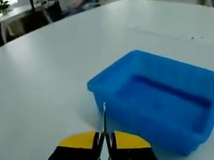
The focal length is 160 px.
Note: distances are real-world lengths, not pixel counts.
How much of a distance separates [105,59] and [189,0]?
2447mm

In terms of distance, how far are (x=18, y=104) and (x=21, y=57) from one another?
9.55 inches

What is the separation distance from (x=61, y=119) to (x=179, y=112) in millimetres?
182

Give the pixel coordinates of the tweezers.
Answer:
[104, 125]

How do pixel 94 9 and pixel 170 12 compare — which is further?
pixel 94 9

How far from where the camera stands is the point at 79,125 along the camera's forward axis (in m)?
0.224

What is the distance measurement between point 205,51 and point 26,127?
0.426 m

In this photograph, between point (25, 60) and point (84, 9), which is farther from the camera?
point (84, 9)

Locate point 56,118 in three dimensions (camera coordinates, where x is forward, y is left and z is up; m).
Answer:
(0.240, 0.082, -0.065)

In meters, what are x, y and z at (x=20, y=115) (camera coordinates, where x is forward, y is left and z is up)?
(0.248, 0.155, -0.071)

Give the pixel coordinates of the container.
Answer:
(160,97)

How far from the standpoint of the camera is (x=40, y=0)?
6.355 ft

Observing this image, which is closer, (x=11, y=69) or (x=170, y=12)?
(x=11, y=69)

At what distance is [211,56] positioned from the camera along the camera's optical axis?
0.315m

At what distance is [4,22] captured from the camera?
5.191ft

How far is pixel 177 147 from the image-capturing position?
6.24 inches

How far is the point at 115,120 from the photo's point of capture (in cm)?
22.1

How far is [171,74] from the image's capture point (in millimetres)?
239

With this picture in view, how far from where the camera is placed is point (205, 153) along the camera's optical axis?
0.153 m
